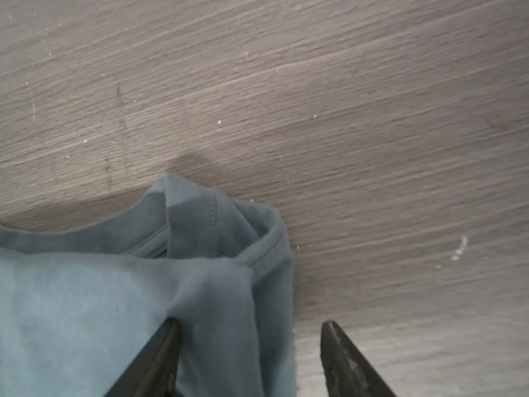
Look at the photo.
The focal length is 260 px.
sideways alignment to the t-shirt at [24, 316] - Left: 10.0 cm
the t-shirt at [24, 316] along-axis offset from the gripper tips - 1.9 cm
